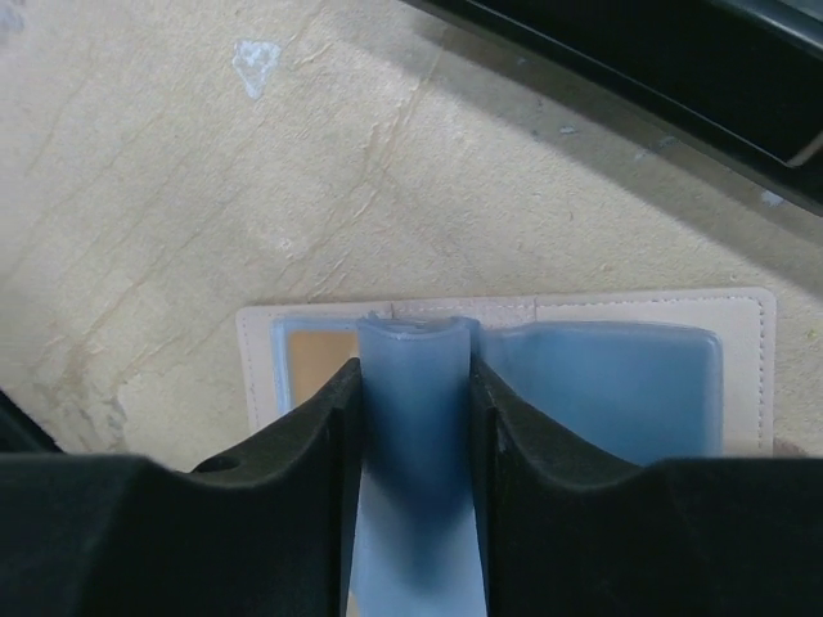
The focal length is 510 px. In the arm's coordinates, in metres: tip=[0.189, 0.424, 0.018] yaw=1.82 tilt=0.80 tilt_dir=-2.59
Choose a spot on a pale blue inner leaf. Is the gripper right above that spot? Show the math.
Pale blue inner leaf: at (412, 386)
Where the gripper would land: (416, 369)
Error right in the picture: about 0.006 m
Error up in the picture: about 0.002 m
Picture right, in the arm's axes = (cos(yaw), sin(yaw)) = (cos(1.82), sin(1.82)) = (-0.247, 0.969)
Picture up, in the arm's axes = (-sin(yaw), cos(yaw)) = (-0.969, -0.247)
Move = error right * picture right + error up * picture up = 0.006 * (-0.247, 0.969) + 0.002 * (-0.969, -0.247) = (-0.003, 0.005) m
Target = tip + move = (0.189, 0.424) + (-0.003, 0.005) = (0.186, 0.429) m
Distance to move = sqrt((-0.003)^2 + 0.005^2) = 0.006 m
Lined up (within 0.02 m)? 0.006 < 0.02, so yes
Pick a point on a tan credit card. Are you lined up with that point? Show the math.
Tan credit card: at (319, 363)
Where the gripper would land: (416, 369)
Error right in the picture: about -0.035 m
Error up in the picture: about -0.001 m
Picture right, in the arm's axes = (cos(yaw), sin(yaw)) = (cos(1.82), sin(1.82)) = (-0.247, 0.969)
Picture up, in the arm's axes = (-sin(yaw), cos(yaw)) = (-0.969, -0.247)
Move = error right * picture right + error up * picture up = -0.035 * (-0.247, 0.969) + (-0.001) * (-0.969, -0.247) = (0.010, -0.034) m
Target = tip + move = (0.189, 0.424) + (0.010, -0.034) = (0.199, 0.390) m
Distance to move = sqrt(0.010^2 + (-0.034)^2) = 0.035 m
Lined up (within 0.02 m)? 0.035 >= 0.02, so no
